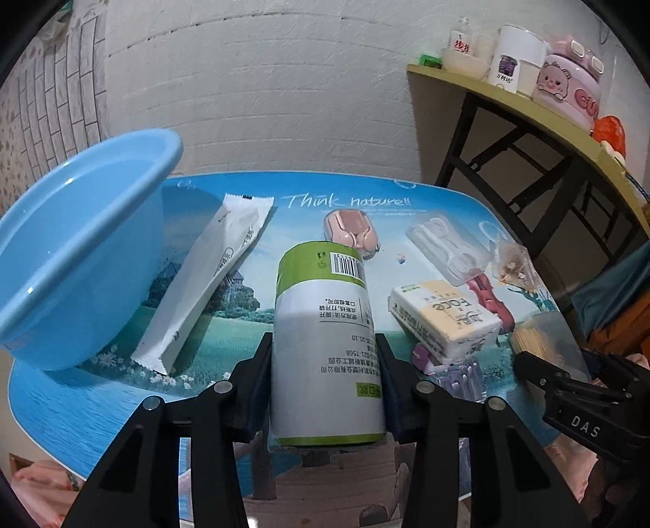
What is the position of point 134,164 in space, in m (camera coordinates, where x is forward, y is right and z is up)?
(0.177, -0.189, 0.110)

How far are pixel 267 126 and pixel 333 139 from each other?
0.20m

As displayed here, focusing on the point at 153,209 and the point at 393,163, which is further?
the point at 393,163

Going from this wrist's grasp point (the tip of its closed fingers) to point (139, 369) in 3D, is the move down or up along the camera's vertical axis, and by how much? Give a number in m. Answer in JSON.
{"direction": "down", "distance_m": 0.027}

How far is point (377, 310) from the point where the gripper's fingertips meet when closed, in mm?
61

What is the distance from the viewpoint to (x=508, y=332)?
17.2 cm

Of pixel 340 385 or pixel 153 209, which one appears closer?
pixel 340 385

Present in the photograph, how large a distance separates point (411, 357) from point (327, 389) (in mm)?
98

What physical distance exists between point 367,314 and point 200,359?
0.350 feet

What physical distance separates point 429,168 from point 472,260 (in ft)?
2.33

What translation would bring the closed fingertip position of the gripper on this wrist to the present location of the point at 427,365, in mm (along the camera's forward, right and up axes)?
(5, 62, -20)

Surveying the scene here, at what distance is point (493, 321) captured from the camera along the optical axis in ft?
0.40

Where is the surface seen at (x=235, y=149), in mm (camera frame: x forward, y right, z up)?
(655, -270, 379)

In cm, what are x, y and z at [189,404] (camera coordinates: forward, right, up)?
(6.9, -4.7, -4.5)

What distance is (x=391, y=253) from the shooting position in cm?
22.1

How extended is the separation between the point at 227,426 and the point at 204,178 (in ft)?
1.04

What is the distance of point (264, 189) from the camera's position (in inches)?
10.92

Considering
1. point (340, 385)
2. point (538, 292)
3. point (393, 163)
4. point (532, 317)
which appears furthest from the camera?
point (393, 163)

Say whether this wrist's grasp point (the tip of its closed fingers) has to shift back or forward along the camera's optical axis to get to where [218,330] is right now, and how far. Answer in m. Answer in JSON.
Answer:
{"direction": "forward", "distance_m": 0.021}

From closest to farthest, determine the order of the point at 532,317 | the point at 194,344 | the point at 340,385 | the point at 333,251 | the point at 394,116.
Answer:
the point at 340,385, the point at 333,251, the point at 194,344, the point at 532,317, the point at 394,116

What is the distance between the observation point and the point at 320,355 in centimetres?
8.3

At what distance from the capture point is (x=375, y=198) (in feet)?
0.95

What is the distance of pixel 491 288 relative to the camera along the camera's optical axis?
8.13 inches

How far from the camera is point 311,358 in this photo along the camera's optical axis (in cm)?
8.3

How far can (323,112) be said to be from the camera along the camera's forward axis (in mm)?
603

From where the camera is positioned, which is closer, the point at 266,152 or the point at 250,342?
the point at 250,342

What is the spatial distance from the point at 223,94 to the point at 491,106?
73.7 cm
